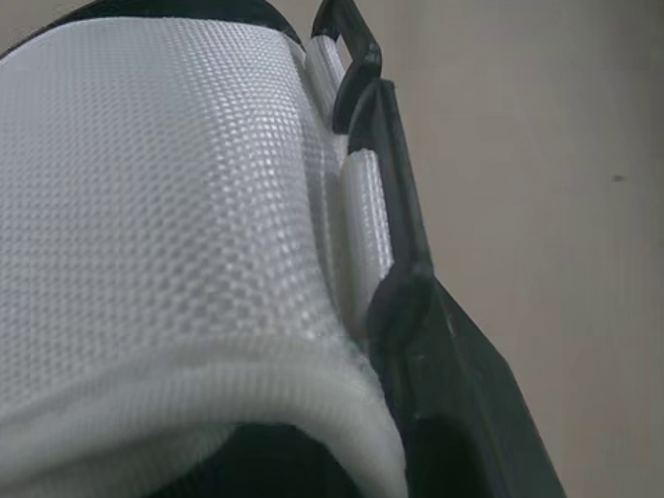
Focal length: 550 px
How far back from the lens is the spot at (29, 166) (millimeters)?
67 millimeters.
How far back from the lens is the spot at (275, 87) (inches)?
3 inches.
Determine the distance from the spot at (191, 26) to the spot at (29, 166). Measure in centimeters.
3 centimeters.
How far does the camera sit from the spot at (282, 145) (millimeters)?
67 millimeters.
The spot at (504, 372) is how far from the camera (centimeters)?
6 centimeters.
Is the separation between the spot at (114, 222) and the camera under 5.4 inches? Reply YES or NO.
YES.
